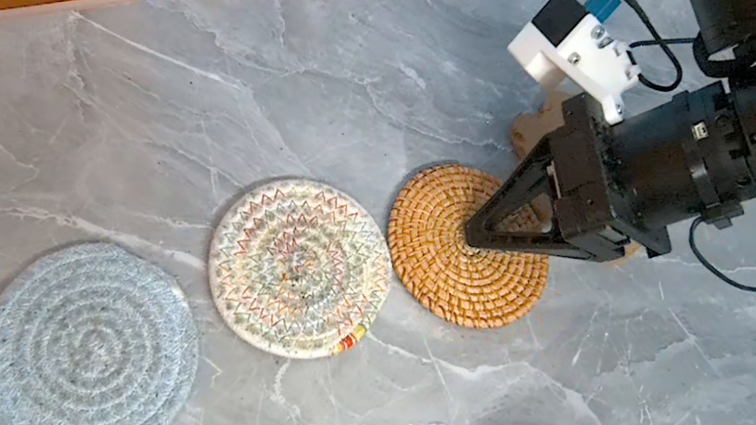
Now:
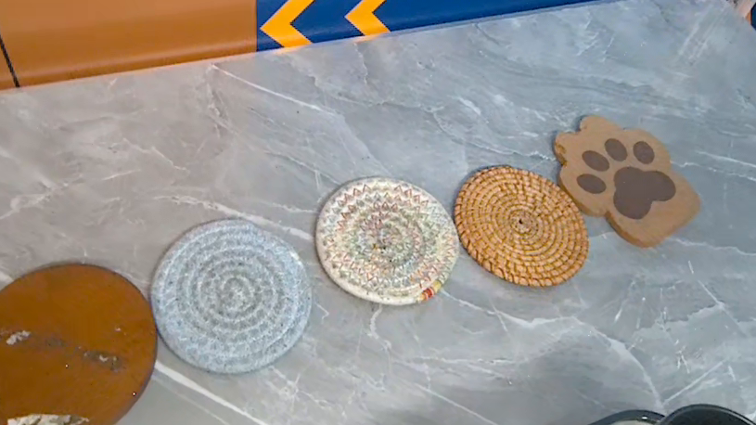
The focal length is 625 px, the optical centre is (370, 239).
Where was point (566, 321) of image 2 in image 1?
[516, 368]
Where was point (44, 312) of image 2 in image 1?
out of view
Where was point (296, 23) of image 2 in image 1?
out of view
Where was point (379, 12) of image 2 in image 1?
out of view
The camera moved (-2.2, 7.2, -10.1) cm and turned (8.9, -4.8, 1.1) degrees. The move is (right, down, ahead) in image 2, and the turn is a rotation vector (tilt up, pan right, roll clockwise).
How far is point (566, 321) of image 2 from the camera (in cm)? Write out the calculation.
Same point in image 1: (516, 368)
Lens distortion: small, but non-square pixels can throw off triangulation
Estimated depth ≈ 45.2 cm
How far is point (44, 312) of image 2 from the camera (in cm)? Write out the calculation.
Same point in image 1: out of view, so can't triangulate
Estimated depth ≈ 38.5 cm
